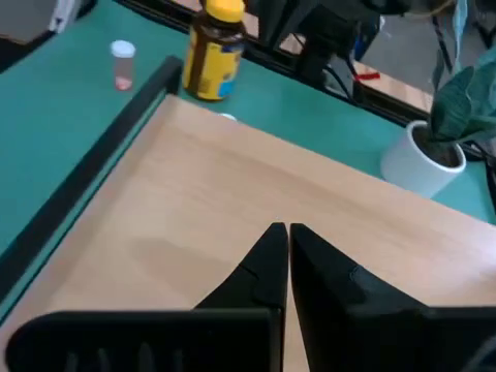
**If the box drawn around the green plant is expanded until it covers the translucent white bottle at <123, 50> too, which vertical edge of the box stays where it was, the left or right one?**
right

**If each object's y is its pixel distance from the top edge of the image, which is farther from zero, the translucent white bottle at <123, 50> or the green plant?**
the green plant

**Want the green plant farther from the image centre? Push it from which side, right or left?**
left

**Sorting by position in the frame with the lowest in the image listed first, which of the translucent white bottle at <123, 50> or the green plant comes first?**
the green plant

